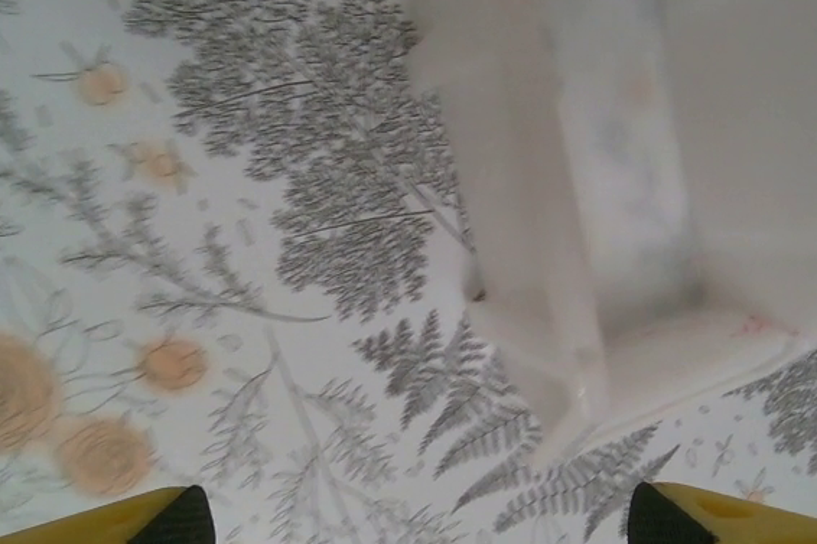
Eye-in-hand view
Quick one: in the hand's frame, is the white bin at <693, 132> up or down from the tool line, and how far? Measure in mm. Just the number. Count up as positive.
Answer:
+35
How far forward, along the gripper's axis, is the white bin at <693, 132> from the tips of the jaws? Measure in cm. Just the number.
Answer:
17.4
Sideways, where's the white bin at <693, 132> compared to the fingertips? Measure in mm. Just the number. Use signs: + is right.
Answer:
+117
